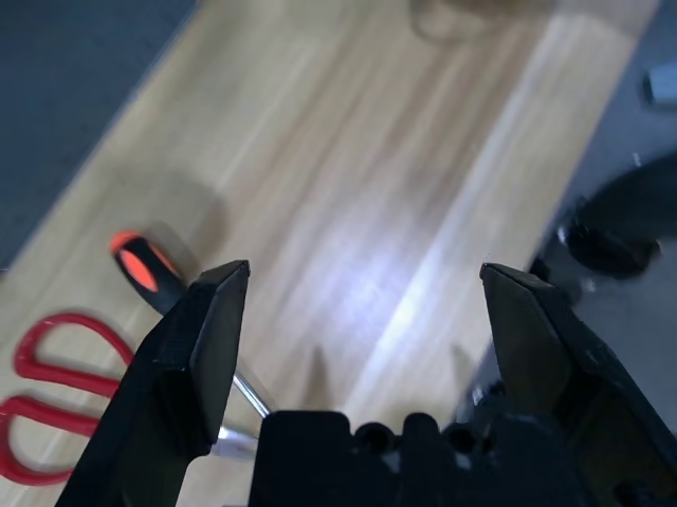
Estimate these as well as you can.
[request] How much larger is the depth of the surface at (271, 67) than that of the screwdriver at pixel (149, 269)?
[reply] 0.048 meters
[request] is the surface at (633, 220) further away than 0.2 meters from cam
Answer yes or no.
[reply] Yes
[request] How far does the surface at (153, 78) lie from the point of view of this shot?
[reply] 0.299 meters
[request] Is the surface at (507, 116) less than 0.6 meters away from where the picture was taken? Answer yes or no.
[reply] Yes
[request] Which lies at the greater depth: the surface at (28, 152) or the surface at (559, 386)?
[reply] The surface at (28, 152)
